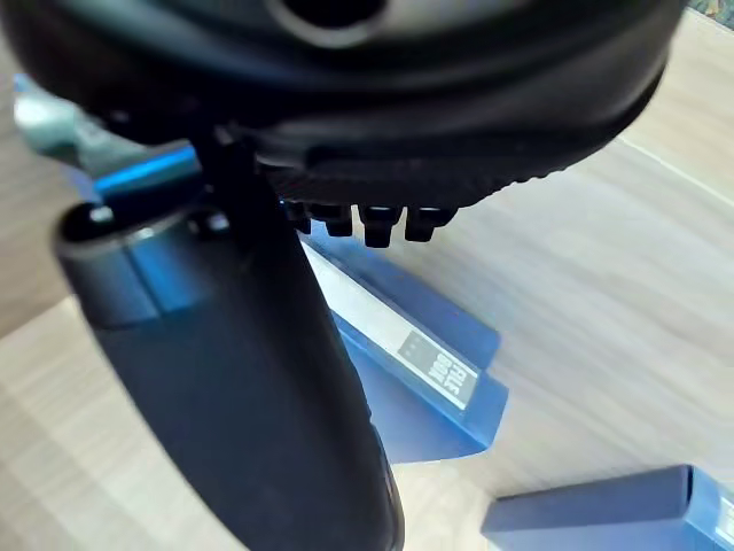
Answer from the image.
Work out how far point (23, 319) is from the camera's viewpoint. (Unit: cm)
37.6 cm, roughly.
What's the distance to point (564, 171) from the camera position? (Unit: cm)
16.2 cm or so.
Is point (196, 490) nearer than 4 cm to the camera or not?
nope
